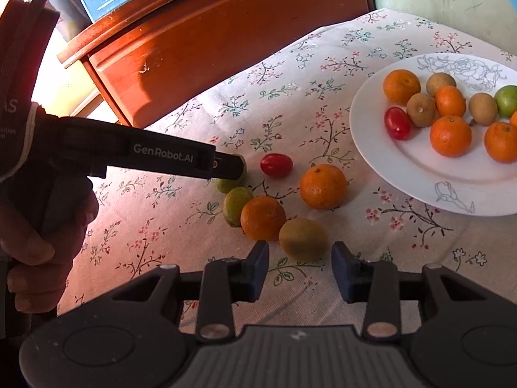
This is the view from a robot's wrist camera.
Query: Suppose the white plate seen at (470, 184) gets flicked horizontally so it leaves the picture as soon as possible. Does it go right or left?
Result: right
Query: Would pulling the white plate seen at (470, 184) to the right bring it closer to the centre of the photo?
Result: no
